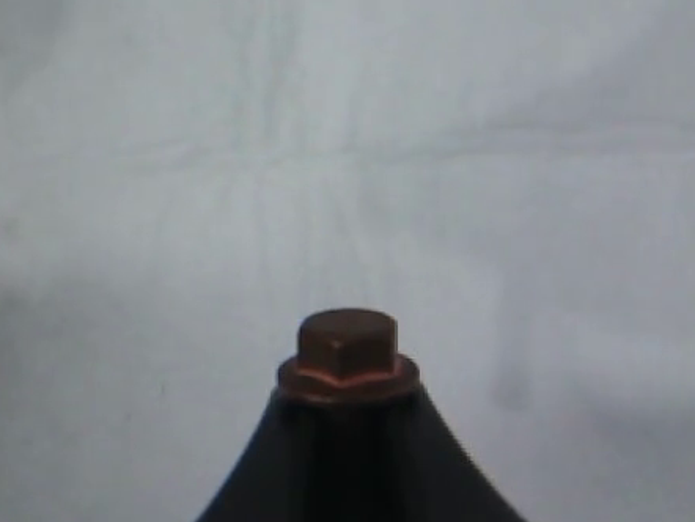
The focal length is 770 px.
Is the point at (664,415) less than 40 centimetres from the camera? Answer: Yes.
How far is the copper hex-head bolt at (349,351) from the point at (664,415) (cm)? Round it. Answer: 15 centimetres.
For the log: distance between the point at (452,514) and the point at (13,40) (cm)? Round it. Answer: 22 centimetres.
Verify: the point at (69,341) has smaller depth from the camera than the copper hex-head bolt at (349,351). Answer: No.
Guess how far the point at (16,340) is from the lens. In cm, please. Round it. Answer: 24 centimetres.
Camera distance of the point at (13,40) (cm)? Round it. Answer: 24 centimetres.
